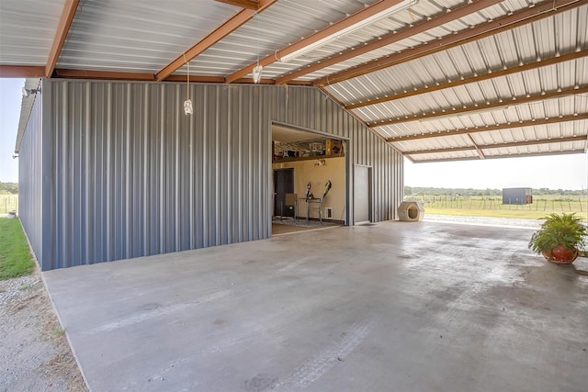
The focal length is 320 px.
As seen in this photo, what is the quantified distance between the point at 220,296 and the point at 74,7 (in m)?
3.20

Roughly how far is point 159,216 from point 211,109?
2363 mm

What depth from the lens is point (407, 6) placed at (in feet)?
11.6

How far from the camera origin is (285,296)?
3424 millimetres

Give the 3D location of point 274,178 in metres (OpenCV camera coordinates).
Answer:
(-0.83, -0.74, 13.45)

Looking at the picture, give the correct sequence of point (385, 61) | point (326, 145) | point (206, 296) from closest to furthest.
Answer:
point (206, 296) < point (385, 61) < point (326, 145)

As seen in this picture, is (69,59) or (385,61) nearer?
(69,59)

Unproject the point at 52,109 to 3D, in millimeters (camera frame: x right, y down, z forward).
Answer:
(-3520, -1260, 4645)

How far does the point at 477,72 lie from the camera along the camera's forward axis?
7441 millimetres

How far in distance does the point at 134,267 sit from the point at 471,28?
674 centimetres

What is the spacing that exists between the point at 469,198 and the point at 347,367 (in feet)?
72.6

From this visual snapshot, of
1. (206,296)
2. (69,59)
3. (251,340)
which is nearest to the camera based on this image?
(251,340)

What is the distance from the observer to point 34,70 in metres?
4.55

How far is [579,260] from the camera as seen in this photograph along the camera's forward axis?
5352 mm

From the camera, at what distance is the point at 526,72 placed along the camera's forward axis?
7223 millimetres

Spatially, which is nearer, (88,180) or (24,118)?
(88,180)

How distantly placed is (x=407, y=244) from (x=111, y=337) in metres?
5.81

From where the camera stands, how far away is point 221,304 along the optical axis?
320 cm

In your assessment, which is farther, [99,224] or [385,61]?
[385,61]

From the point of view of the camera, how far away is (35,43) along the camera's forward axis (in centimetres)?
387

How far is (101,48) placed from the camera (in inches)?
170

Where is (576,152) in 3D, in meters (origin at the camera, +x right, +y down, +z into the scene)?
(9.62, -1.47, 10.84)

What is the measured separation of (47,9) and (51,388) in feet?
11.3
